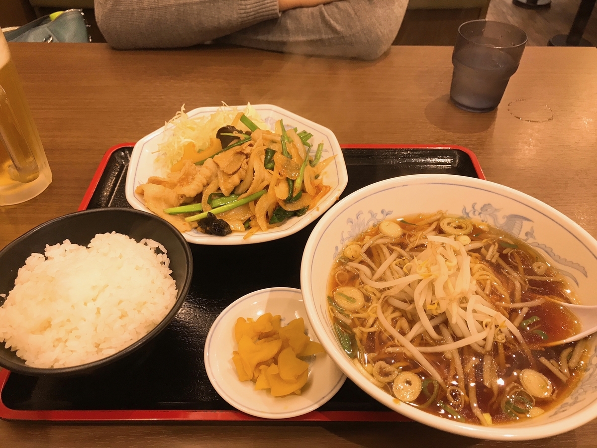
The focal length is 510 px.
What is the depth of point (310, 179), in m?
0.437
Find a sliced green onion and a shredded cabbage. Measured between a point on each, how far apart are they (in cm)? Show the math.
Sliced green onion: pixel (227, 206), depth ≈ 41.6 cm
Shredded cabbage: pixel (198, 131), depth ≈ 48.7 cm
Difference in the image plane ≈ 8.4 cm
Depth difference = 48.7 - 41.6 = 7.1 cm
Total distance = √(difference in the image plane² + depth difference²) = √(8.4² + 7.1²) = 11.0 cm
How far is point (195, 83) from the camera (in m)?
0.596
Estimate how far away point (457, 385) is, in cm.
28.8
